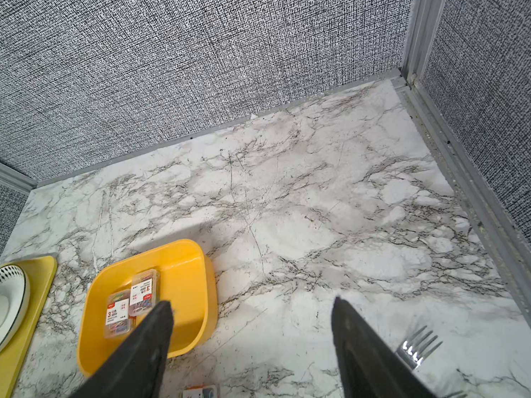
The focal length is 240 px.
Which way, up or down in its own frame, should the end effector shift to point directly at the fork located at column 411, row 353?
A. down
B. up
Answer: A
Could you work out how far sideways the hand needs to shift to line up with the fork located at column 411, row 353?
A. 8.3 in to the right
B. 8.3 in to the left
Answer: A
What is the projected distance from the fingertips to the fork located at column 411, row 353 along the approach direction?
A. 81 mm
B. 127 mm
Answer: B
